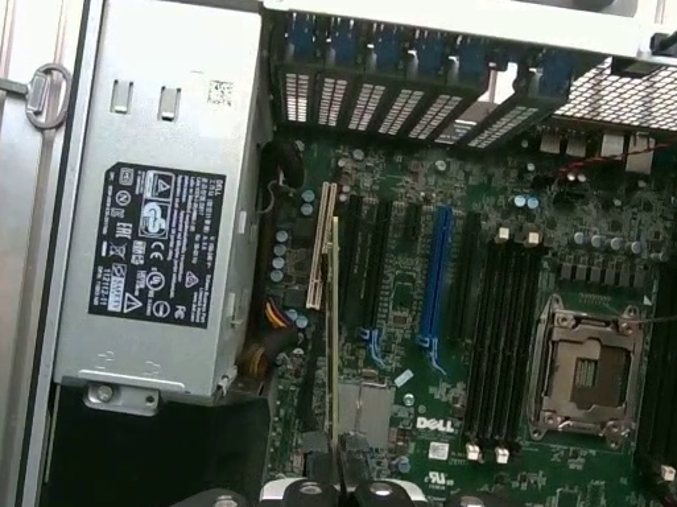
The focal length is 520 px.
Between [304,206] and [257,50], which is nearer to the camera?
[257,50]

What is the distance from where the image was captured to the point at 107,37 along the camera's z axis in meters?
0.215

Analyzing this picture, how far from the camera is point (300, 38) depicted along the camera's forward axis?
0.819ft

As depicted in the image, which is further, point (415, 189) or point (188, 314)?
point (415, 189)

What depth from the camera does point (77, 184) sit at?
21.1 centimetres

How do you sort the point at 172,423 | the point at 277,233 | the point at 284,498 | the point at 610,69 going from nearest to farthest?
the point at 284,498 < the point at 172,423 < the point at 610,69 < the point at 277,233

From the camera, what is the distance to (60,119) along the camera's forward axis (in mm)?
369

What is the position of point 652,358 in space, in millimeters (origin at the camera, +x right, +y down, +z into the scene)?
(223, 75, 378)

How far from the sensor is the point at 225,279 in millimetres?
215

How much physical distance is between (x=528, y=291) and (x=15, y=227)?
0.371 meters

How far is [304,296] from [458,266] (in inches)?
4.36

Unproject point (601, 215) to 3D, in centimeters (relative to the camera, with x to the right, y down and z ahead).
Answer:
(18.6, -2.6, 38.2)

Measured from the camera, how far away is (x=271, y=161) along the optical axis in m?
0.309

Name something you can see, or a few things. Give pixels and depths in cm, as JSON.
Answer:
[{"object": "grey power supply", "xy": [155, 256], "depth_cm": 21.3}, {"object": "open processor socket", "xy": [580, 378], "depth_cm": 37.3}]

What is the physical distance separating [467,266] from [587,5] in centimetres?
21.9

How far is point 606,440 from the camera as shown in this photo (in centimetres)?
37.4

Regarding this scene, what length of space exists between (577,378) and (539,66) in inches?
8.80

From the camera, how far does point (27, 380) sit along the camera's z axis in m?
0.355
